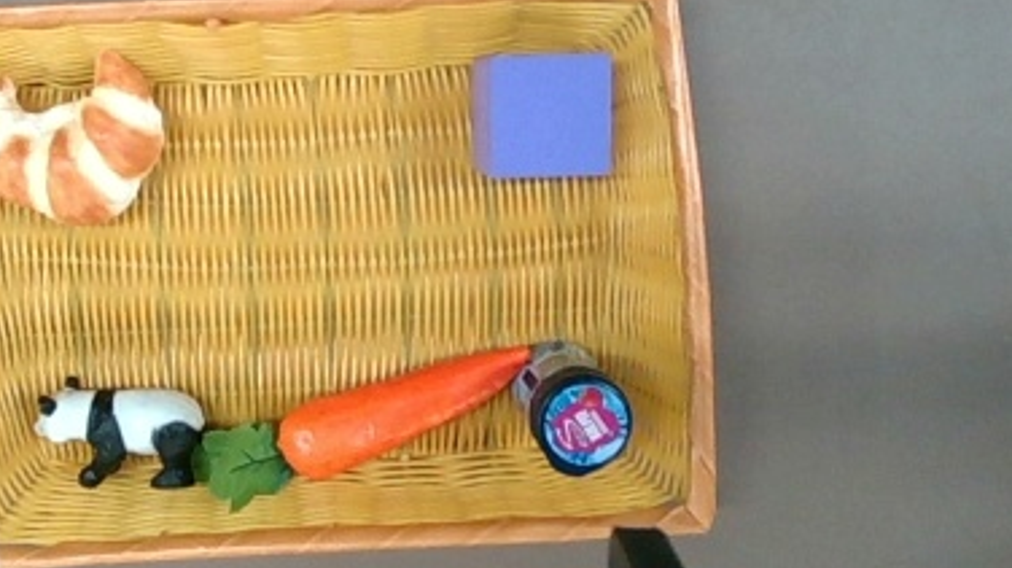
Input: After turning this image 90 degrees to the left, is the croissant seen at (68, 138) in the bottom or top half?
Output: Bottom.
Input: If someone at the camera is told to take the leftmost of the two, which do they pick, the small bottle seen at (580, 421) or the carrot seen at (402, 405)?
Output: The carrot.
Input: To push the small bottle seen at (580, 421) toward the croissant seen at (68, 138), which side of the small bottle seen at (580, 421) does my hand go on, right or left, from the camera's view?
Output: Right.
